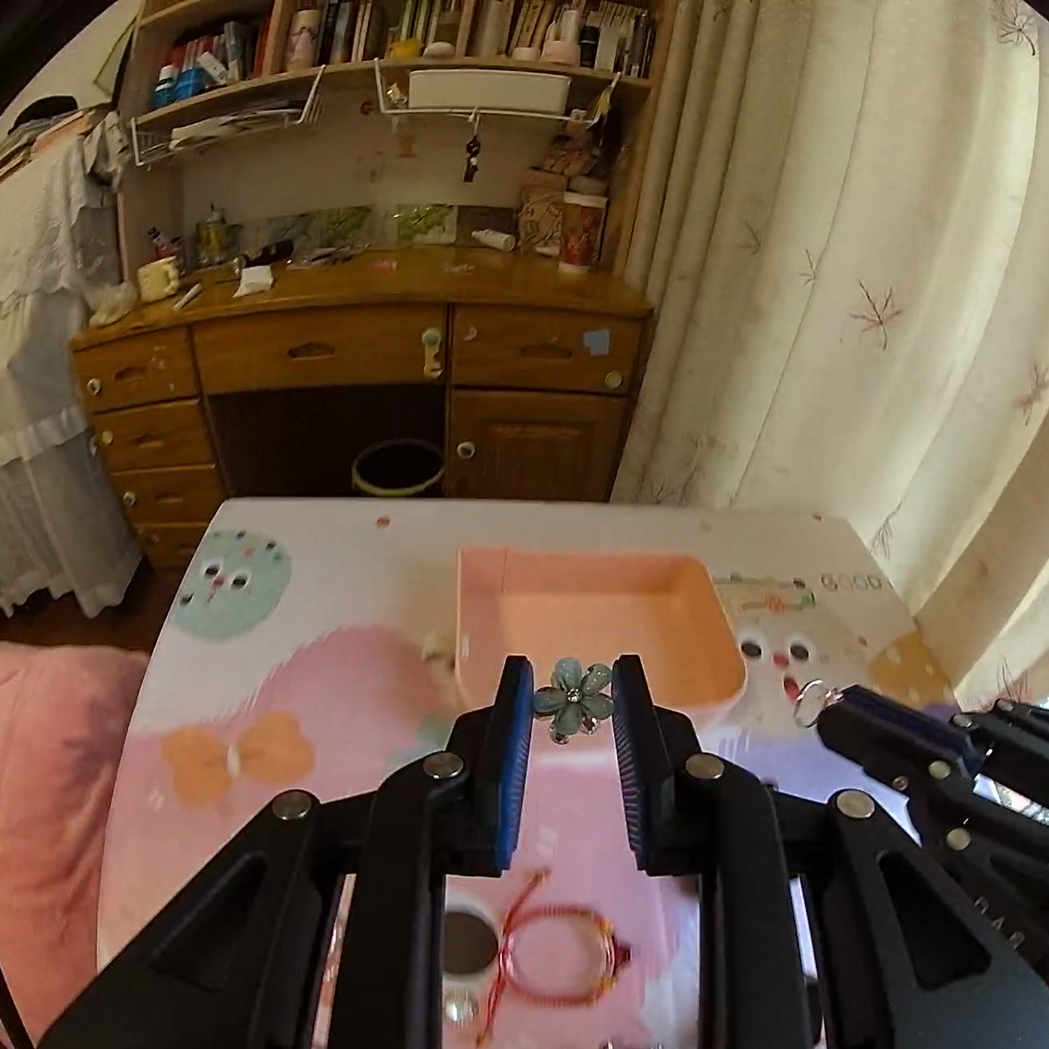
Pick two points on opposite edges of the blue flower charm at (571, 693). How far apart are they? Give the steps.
True span ~ 2.0 cm
Edges: (568, 657), (576, 733)
Span in the image = sqrt((576 - 568)**2 + (733 - 657)**2) = 76 px
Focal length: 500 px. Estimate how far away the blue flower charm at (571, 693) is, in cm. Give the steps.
Distance = focal length * true span / span in the image = 500 * 2.0 / 76 = 13.2 cm
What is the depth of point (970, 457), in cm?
31.6
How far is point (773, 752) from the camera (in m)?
0.295
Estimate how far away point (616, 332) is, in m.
0.803
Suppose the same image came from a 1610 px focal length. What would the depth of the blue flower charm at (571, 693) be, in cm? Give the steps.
Distance = focal length * true span / span in the image = 1610 * 2.0 / 76 = 42.4 cm
